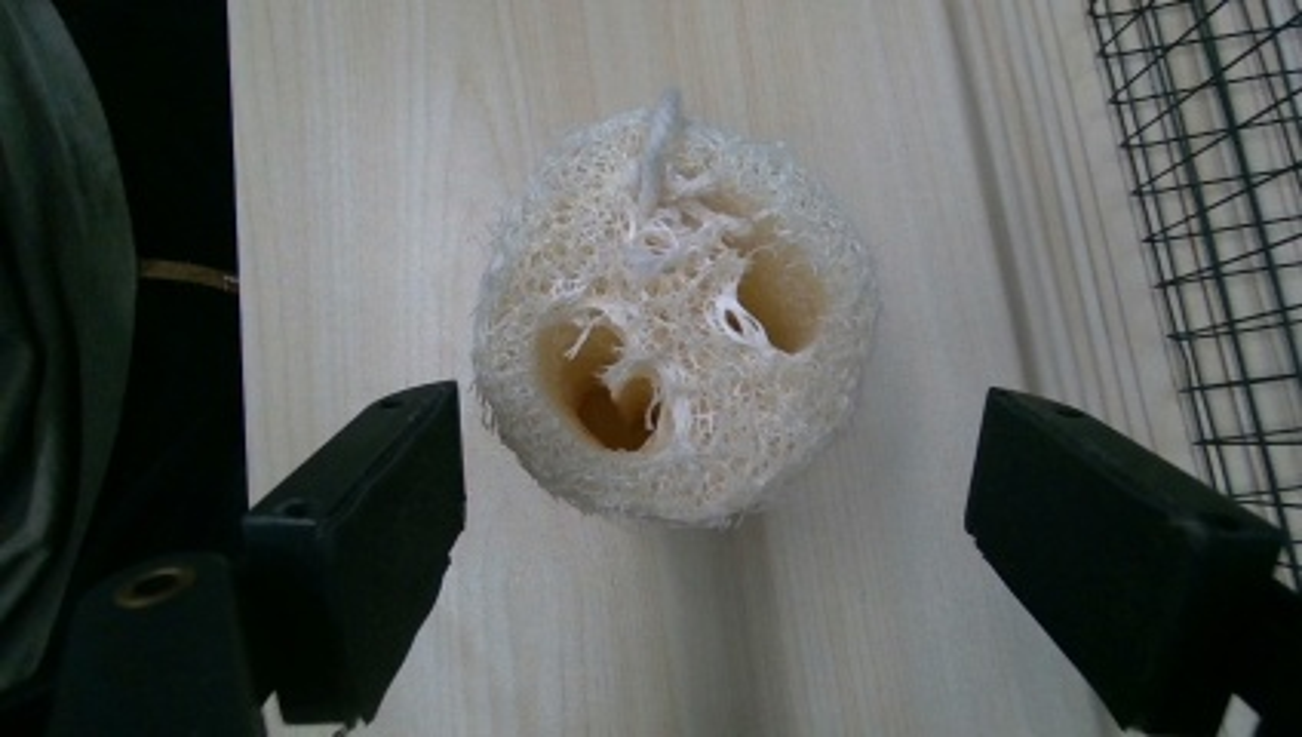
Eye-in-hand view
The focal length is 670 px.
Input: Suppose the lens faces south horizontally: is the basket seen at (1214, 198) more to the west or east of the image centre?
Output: west
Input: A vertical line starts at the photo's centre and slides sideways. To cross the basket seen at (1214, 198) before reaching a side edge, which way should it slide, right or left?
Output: right
